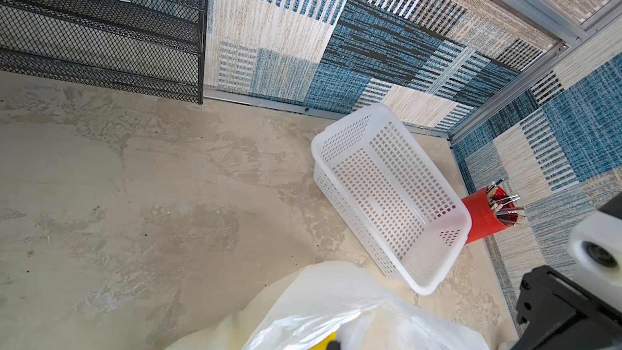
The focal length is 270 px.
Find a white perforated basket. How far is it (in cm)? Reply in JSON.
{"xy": [377, 176], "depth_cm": 68.7}
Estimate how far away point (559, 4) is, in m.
0.57
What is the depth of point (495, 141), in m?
0.85
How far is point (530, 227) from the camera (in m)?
0.76
